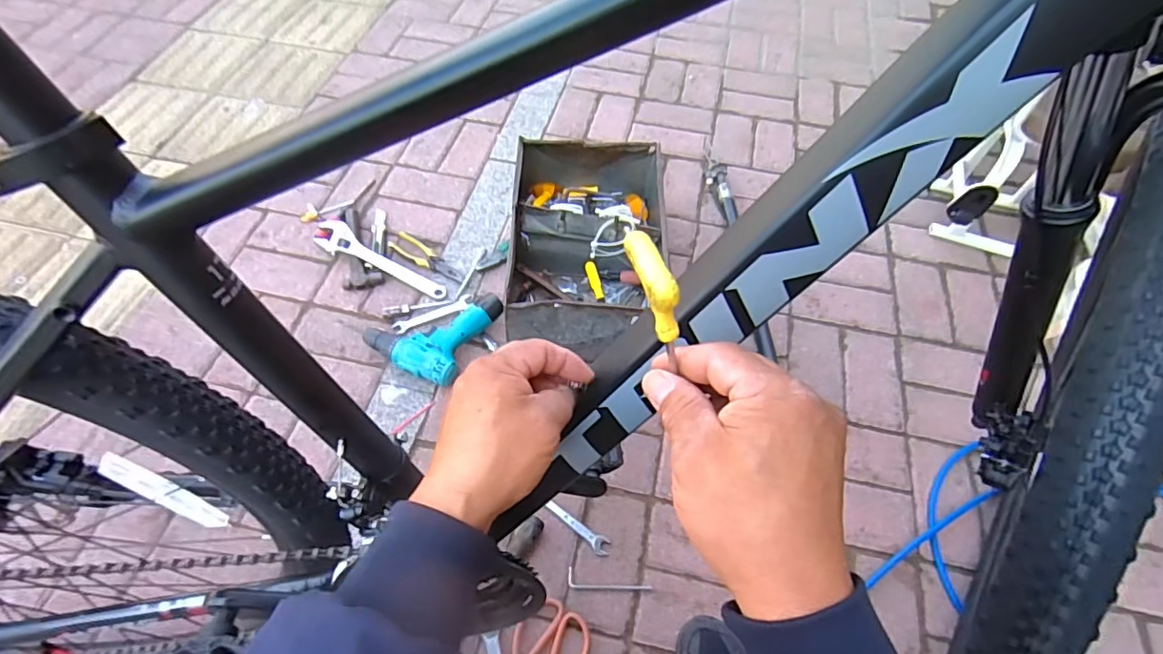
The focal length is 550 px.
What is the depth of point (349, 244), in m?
1.072
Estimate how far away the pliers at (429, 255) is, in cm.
110.6
